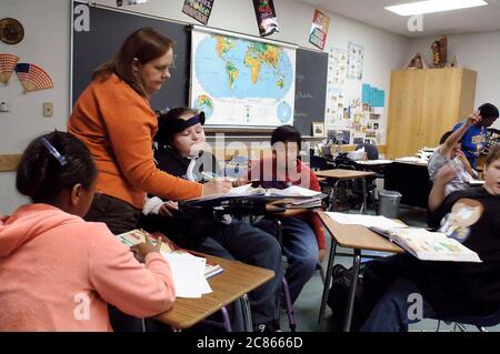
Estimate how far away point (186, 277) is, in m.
1.305
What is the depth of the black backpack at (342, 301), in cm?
246.1
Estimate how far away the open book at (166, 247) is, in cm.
145.9
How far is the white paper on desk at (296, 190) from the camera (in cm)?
199.5
